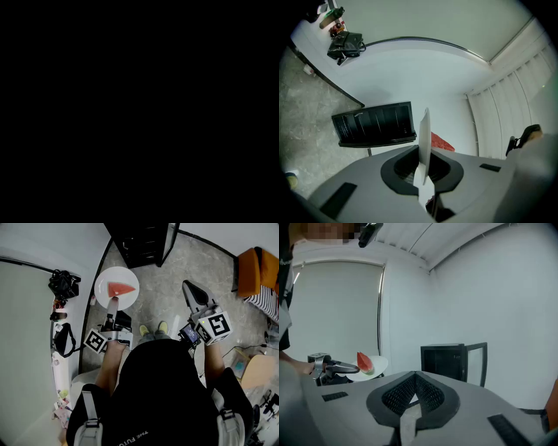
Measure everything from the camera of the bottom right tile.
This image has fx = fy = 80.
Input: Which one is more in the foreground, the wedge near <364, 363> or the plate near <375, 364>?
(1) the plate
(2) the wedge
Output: 2
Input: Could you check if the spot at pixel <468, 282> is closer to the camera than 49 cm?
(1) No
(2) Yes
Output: 1
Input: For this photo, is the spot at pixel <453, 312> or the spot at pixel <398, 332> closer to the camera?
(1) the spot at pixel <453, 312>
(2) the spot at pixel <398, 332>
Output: 2
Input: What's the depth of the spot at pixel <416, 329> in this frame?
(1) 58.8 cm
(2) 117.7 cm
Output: 2
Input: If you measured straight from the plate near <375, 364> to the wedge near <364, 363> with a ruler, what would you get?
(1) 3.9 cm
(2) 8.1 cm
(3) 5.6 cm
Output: 3
